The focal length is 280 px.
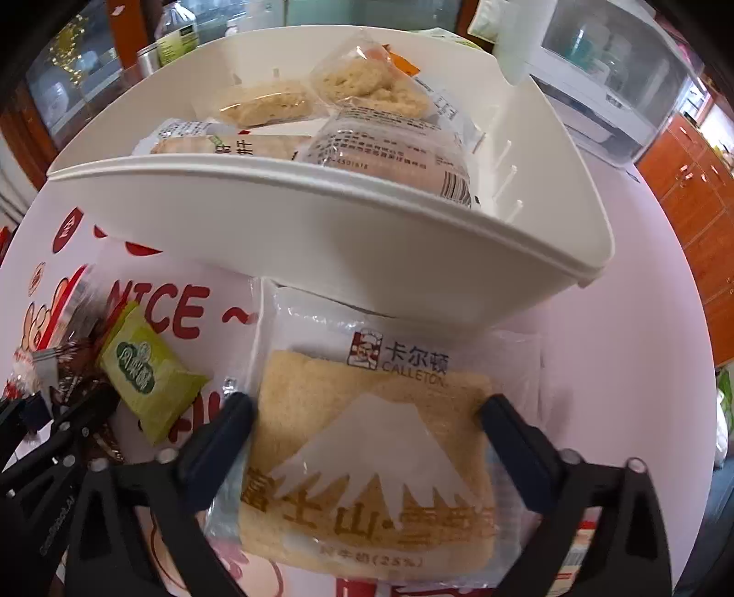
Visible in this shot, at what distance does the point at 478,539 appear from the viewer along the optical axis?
83 mm

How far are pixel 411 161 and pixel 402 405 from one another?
0.12 m

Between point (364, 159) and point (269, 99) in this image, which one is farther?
point (269, 99)

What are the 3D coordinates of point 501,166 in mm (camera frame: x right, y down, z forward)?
(102, -114, 176)

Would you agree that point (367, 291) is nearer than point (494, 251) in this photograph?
No

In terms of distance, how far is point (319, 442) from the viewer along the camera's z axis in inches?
3.50

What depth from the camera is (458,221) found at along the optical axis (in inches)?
2.38

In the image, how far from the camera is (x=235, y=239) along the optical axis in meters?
0.10

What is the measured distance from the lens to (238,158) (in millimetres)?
61

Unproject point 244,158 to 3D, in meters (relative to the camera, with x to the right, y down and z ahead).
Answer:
(-0.033, -0.042, 0.061)

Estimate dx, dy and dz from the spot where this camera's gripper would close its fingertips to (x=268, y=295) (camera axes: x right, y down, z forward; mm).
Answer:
(-54, -47, 13)

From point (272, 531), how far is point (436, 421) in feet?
0.25

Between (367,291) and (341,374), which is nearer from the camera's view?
(341,374)

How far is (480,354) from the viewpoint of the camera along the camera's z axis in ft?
0.45

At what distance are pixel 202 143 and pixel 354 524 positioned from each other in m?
0.21

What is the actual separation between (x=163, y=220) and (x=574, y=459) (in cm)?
18.8

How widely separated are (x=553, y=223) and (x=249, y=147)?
17.6cm

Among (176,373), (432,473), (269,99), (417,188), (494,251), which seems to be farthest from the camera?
(269,99)

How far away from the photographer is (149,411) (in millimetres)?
98

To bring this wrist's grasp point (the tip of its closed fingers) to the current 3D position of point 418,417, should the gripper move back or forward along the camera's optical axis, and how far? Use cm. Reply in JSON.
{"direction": "back", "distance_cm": 3.7}

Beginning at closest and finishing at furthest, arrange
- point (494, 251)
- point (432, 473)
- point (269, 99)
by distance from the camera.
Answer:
1. point (494, 251)
2. point (432, 473)
3. point (269, 99)

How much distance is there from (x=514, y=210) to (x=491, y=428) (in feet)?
0.40

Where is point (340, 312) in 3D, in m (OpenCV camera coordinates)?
(-0.014, -0.002, 0.142)

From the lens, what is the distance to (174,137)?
0.408ft

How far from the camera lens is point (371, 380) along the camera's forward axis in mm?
95

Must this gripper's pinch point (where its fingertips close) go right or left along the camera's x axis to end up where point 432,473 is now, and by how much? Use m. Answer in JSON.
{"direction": "right", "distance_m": 0.022}

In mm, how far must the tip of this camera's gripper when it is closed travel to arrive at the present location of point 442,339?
45
